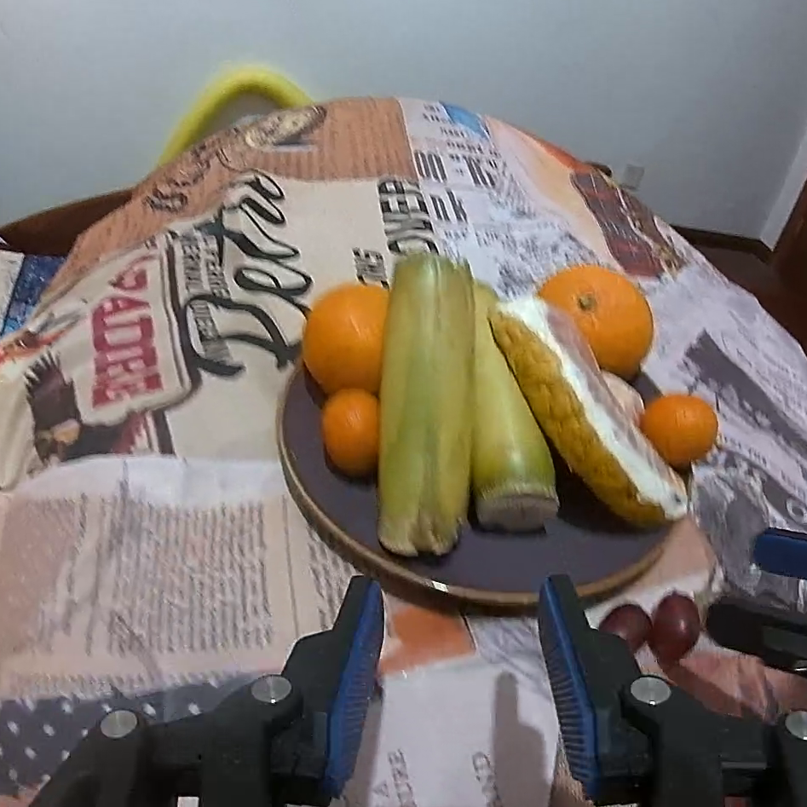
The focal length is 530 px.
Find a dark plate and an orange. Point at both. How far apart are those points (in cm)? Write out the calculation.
Dark plate: at (493, 568), depth ≈ 19.3 cm
Orange: at (607, 307), depth ≈ 24.5 cm
Difference across the image ≈ 13.0 cm
Depth difference = 24.5 - 19.3 = 5.2 cm
Distance = √(difference across the image² + depth difference²) = √(13.0² + 5.2²) = 14.0 cm
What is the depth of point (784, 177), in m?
1.751
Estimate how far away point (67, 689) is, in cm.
12.8
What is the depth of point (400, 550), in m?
0.179
